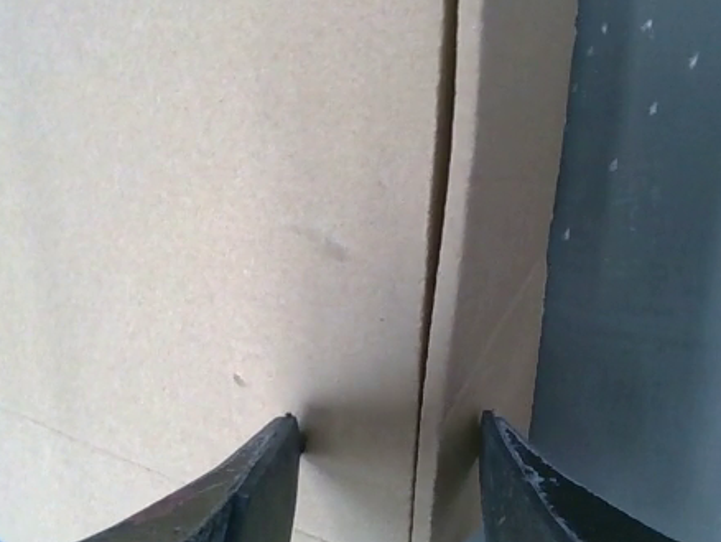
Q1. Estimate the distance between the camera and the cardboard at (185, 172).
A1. 14.9 cm

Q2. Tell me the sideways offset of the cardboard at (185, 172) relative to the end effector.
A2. 4.7 cm to the left

